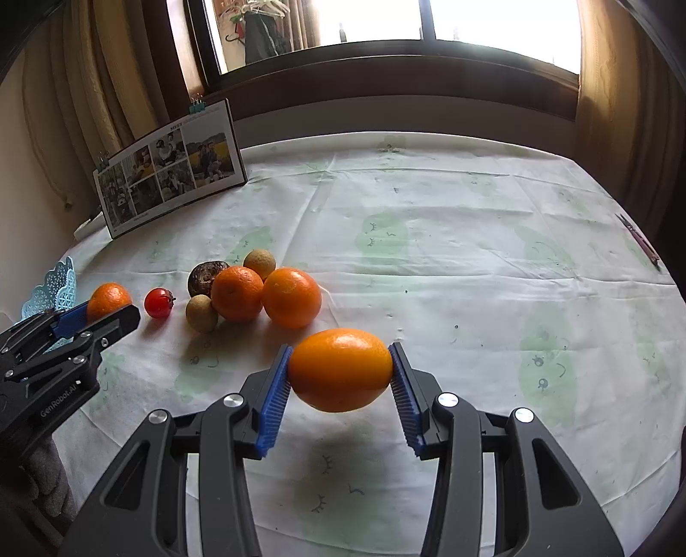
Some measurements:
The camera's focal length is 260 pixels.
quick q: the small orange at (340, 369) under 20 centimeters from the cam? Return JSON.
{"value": true}
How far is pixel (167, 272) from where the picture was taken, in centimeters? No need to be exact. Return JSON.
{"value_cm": 24}
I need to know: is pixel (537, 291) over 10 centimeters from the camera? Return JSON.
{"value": true}
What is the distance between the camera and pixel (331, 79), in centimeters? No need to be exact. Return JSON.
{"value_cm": 54}
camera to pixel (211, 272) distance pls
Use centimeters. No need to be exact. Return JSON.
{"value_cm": 19}
